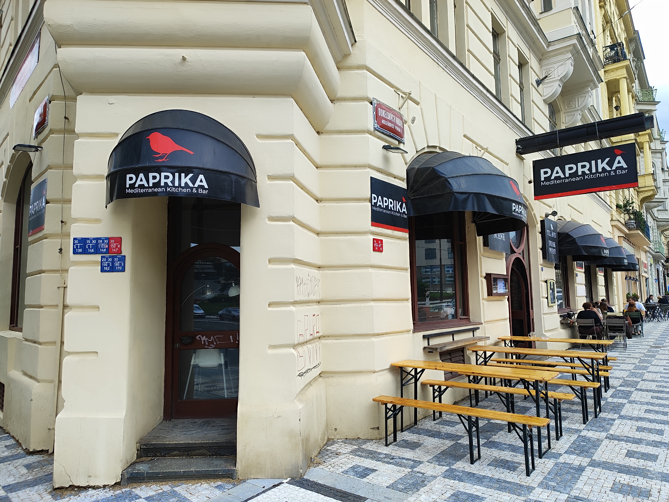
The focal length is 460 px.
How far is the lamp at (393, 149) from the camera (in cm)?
576.4
